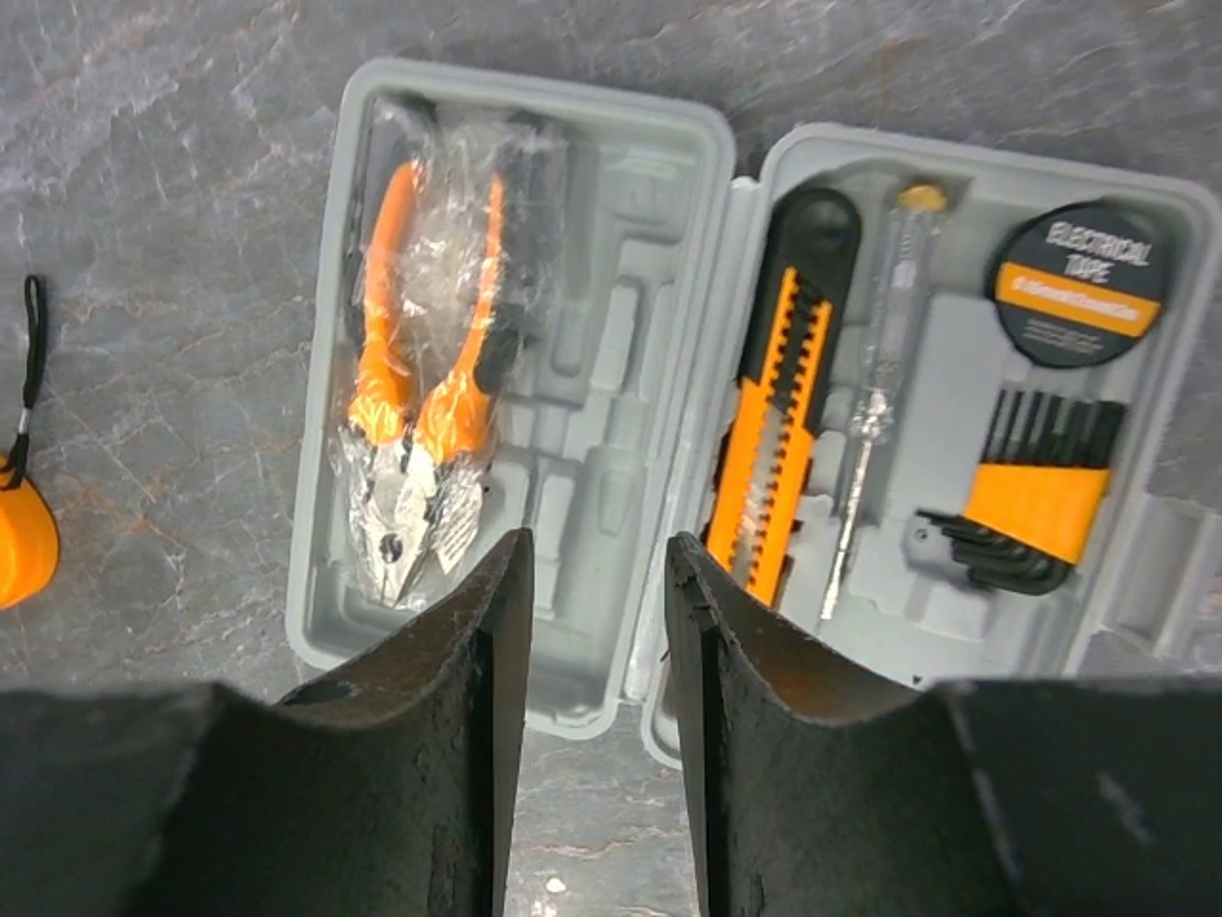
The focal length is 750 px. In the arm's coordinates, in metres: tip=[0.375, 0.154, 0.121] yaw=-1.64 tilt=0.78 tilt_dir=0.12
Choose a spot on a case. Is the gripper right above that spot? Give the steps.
Case: pixel (617, 411)
Spot straight below the gripper: (648, 485)
Gap right in the image ≈ -0.010 m
Gap up in the image ≈ 0.021 m
Image right, in the arm's axes = (cos(yaw), sin(yaw)) = (cos(-1.64), sin(-1.64)) = (-0.069, -0.998)
Image up, in the arm's axes = (-sin(yaw), cos(yaw)) = (0.998, -0.069)
Move = gap right × image right + gap up × image up = -0.010 × (-0.069, -0.998) + 0.021 × (0.998, -0.069) = (0.022, 0.009) m
New position = tip + move = (0.375, 0.154) + (0.022, 0.009) = (0.397, 0.163) m
Length of the move = √(0.022² + 0.009²) = 0.024 m
Lined up (within 0.02 m)? 0.024 ≥ 0.02, so no
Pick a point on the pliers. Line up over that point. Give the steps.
Pliers: pixel (426, 453)
Spot straight below the gripper: (648, 485)
Gap right in the image ≈ -0.071 m
Gap up in the image ≈ 0.009 m
Image right, in the arm's axes = (cos(yaw), sin(yaw)) = (cos(-1.64), sin(-1.64)) = (-0.069, -0.998)
Image up, in the arm's axes = (-sin(yaw), cos(yaw)) = (0.998, -0.069)
Move = gap right × image right + gap up × image up = -0.071 × (-0.069, -0.998) + 0.009 × (0.998, -0.069) = (0.014, 0.070) m
New position = tip + move = (0.375, 0.154) + (0.014, 0.070) = (0.389, 0.224) m
Length of the move = √(0.014² + 0.070²) = 0.071 m
Lined up before moving (within 0.02 m)? 0.071 ≥ 0.02, so no
